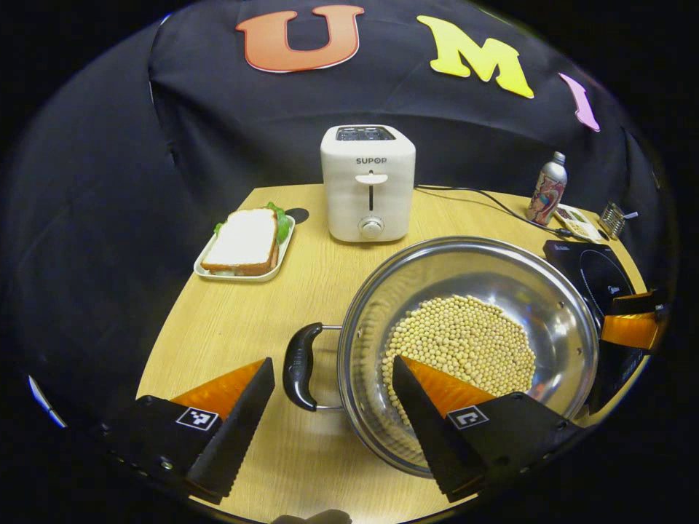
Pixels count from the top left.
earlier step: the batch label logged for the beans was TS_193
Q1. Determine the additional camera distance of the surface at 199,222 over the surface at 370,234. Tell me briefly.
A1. Roughly 26.7 cm.

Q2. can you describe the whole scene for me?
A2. a light wooden table stands in front of a black cloth backdrop with colourful letters on it. on the table there's a white appliance with a slot in the top, a sandwich, a printed bottle and a big shiny metal pan holding lots of small, round, pale yellow beans. black and orange gripper fingers reach in from the bottom of the view.

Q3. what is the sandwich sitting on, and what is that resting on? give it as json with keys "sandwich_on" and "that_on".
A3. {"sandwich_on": "a small white tray", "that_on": "the wooden table"}

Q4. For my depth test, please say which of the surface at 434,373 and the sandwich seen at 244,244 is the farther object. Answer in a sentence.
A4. The farther one is the sandwich seen at 244,244.

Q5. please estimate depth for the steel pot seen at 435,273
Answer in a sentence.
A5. I'd say 24.3 cm.

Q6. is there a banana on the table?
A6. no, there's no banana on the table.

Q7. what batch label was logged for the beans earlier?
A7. the batch label logged for the beans was TS_193.

